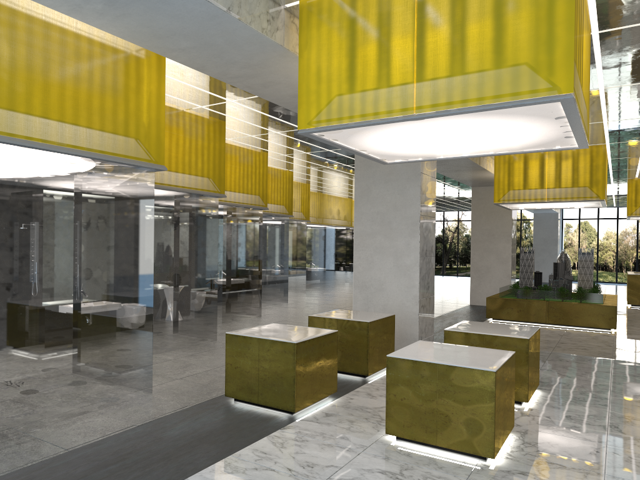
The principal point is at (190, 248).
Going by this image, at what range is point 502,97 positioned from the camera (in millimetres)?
5750

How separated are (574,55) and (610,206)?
1773 inches

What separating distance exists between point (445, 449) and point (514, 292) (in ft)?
47.9

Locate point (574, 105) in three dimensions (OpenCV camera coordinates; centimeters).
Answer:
(408, -151, 567)

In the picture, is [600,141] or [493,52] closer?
[493,52]

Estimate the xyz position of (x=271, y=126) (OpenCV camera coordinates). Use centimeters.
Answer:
(227, -339, 1486)

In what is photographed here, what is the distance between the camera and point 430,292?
13.4 metres

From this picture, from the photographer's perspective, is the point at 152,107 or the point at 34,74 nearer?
the point at 34,74

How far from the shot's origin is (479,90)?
19.3ft

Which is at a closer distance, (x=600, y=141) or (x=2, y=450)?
(x=2, y=450)

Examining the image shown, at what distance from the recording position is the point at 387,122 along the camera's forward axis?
6539 mm

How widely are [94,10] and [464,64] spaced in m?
4.31

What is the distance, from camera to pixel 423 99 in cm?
626

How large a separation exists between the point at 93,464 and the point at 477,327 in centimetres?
729

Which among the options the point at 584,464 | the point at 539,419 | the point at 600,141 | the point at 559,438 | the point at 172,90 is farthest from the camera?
the point at 600,141

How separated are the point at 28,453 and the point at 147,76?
5.99 m

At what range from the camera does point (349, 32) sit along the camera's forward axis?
6816mm

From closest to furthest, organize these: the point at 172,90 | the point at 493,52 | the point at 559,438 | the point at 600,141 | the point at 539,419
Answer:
the point at 493,52
the point at 559,438
the point at 539,419
the point at 172,90
the point at 600,141

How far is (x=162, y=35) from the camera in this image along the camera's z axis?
7081mm

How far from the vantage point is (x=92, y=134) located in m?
7.94

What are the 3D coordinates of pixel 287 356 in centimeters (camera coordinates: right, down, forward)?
(145, 164, 805)

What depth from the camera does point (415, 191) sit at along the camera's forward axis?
12.7 meters

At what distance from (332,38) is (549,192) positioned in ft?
47.9
